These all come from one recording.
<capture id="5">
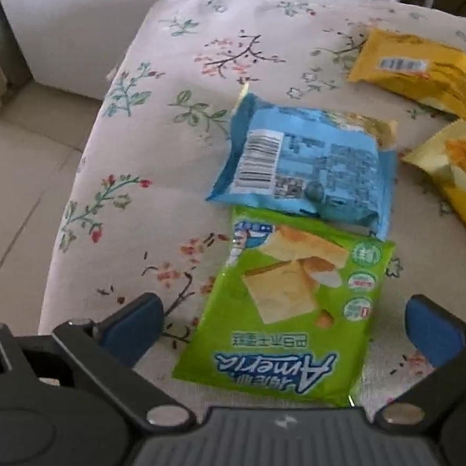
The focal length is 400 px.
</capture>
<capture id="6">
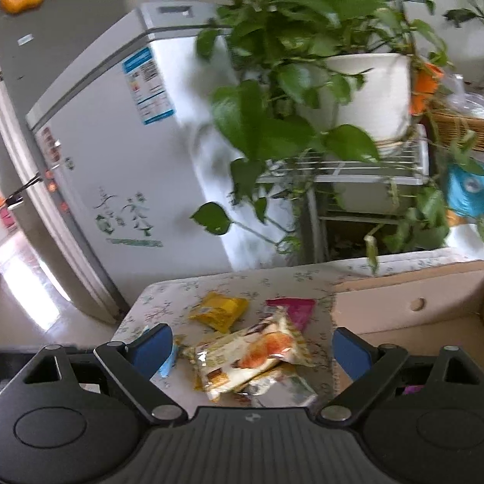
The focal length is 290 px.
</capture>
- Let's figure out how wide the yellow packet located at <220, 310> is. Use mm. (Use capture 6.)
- About 51 mm, judging by the image.
